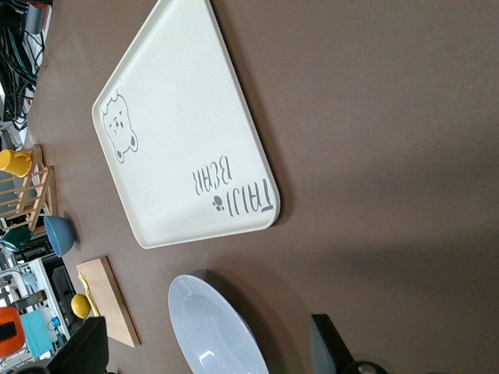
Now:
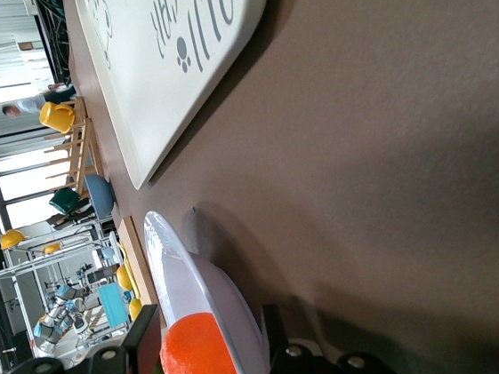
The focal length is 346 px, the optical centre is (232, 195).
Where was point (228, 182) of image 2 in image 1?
[240, 264]
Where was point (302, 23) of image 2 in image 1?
[289, 228]
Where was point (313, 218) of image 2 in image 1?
[289, 287]
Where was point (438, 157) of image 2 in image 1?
[330, 279]
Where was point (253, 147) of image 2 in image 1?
[260, 255]
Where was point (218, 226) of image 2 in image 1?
[228, 281]
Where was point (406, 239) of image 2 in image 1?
[322, 298]
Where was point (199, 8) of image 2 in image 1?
[236, 195]
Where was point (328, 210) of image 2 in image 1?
[296, 286]
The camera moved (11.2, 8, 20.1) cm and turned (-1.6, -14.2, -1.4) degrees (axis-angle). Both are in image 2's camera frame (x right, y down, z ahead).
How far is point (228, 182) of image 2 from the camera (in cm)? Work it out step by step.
In image 1: (240, 264)
Lens distortion: small
With the camera's turn undone = (240, 264) rotated by (1.6, 14.2, 1.4) degrees = (326, 258)
Parallax in x = 326 − 228 = 98 px
Pixels from centre = 326 − 232 = 94 px
Depth = (focal length × move right − pixels from centre × move ahead) / parallax = (346 × 11.2 − 94 × 20.1) / 98 = (3875.2 − 1889.4) / 98 = 1985.8 / 98 = 20.3 cm
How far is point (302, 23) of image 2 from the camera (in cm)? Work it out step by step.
In image 1: (289, 228)
Lens distortion: small
With the camera's turn undone = (289, 228) rotated by (1.6, 14.2, 1.4) degrees = (382, 223)
Parallax in y = 223 − 23 = 200 px
Pixels from centre = 223 − 195 = 28 px
Depth = (focal length × move down − pixels from centre × move ahead) / parallax = (346 × 8 − 28 × 20.1) / 200 = (2768 − 562.8) / 200 = 2205.2 / 200 = 11.0 cm
